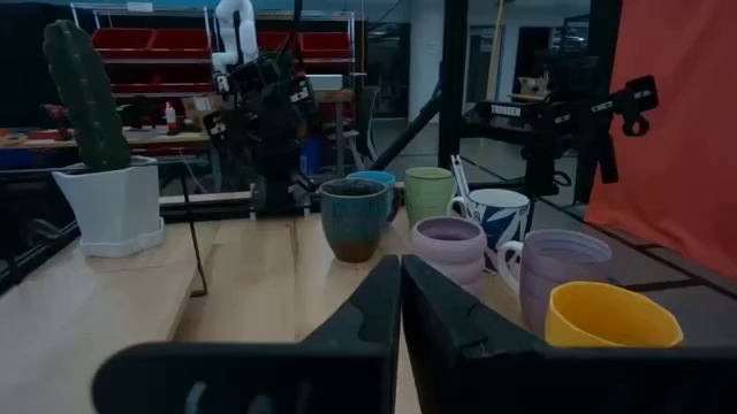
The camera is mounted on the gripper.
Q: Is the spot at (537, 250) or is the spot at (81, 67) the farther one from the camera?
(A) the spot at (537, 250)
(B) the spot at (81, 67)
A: B
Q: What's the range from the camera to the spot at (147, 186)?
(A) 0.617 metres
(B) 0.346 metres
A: A
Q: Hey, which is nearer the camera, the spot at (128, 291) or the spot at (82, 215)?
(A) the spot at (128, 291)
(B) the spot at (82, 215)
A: A
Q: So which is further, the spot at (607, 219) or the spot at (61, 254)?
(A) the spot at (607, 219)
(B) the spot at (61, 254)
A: A
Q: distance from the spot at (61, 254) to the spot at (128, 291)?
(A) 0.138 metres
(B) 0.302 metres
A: B
